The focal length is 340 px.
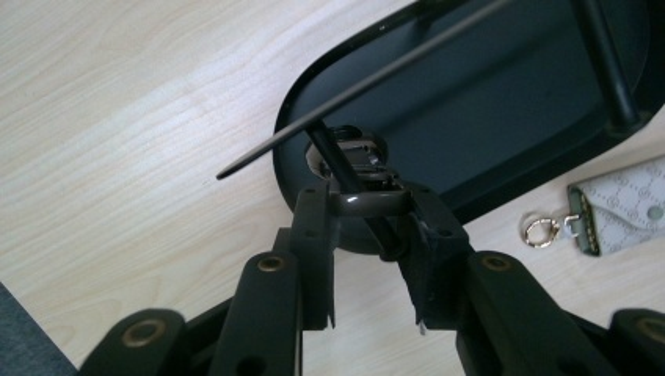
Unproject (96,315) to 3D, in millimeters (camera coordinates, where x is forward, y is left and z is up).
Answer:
(286, 200, -108)

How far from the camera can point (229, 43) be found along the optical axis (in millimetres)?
243

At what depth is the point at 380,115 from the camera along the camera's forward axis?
25.5 centimetres

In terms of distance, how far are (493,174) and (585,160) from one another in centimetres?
6.8

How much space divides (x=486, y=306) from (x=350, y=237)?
8.36 inches

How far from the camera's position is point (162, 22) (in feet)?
0.782

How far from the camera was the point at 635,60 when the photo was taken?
0.252 meters

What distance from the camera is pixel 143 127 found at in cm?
25.4

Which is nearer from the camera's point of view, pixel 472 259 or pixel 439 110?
pixel 472 259

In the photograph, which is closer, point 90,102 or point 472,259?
point 472,259

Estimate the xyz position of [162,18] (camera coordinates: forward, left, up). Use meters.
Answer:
(0.238, 0.120, 0.120)

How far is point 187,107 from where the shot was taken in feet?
0.825

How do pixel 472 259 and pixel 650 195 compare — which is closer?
pixel 472 259

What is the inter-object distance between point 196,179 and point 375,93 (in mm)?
152

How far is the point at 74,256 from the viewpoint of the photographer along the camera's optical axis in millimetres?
273

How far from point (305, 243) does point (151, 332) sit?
0.108 feet

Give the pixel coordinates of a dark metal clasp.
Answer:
[361, 198]

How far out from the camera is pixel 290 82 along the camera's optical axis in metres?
0.250
